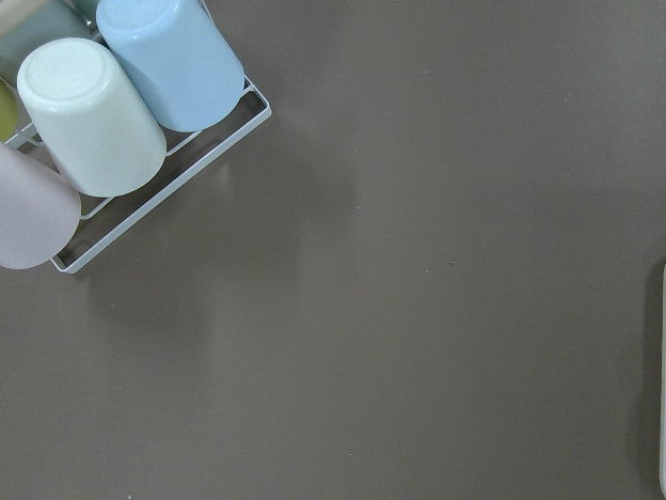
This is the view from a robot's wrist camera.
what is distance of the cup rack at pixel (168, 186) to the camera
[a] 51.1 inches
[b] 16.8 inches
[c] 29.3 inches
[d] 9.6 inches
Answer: [b] 16.8 inches
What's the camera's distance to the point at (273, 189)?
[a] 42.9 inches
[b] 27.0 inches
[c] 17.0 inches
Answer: [c] 17.0 inches
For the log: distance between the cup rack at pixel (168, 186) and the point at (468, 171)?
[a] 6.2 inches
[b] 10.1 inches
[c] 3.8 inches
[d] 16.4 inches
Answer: [b] 10.1 inches
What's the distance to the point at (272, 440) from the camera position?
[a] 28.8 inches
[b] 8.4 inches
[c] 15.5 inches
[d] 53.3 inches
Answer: [c] 15.5 inches
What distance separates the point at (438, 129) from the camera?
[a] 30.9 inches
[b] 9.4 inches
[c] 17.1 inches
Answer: [c] 17.1 inches
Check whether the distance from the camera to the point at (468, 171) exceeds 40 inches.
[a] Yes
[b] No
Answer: [b] No
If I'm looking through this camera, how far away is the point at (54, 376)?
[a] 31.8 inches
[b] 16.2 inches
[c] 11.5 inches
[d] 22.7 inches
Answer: [b] 16.2 inches
